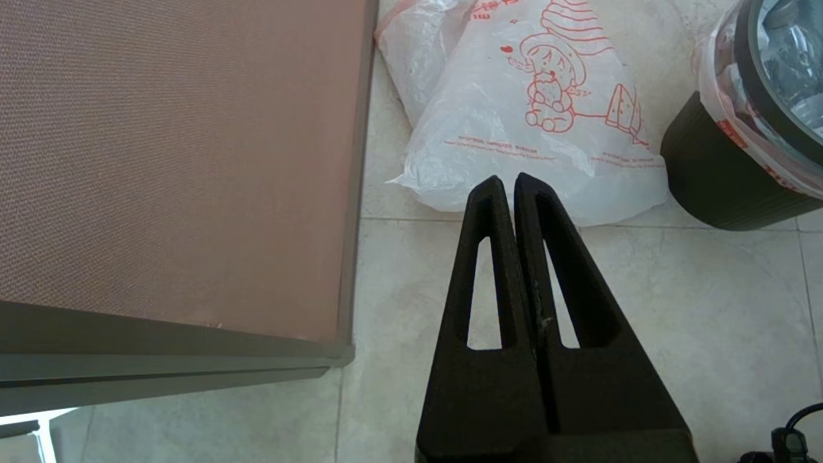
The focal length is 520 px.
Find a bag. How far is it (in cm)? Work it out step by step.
Position in the image: (508, 71)
Opposite edges: (404, 104), (632, 82)
Size in pixels = √((632 − 404)² + (104 − 82)²) = 229 px
True size ≈ 30.7 cm
Depth = focal length × true size / size in pixels = 520 × 30.7 / 229 = 69.7 cm
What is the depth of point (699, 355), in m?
0.671
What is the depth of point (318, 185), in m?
0.505
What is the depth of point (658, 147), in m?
0.758
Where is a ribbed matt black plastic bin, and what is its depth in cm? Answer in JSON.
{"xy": [726, 190], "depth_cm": 60.4}
